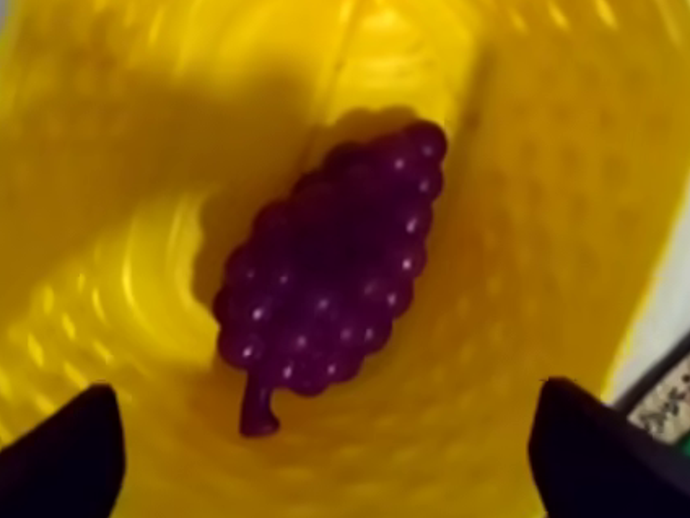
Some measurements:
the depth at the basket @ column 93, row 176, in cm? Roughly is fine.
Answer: Approximately 22 centimeters.
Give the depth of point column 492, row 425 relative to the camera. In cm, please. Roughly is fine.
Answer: Approximately 22 centimeters.
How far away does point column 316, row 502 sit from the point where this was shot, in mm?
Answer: The camera is 217 millimeters from point column 316, row 502.
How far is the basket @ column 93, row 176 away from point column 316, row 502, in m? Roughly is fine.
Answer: About 0.15 meters, straight-line.
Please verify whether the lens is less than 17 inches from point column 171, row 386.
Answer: Yes
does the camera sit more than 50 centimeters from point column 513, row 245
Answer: No
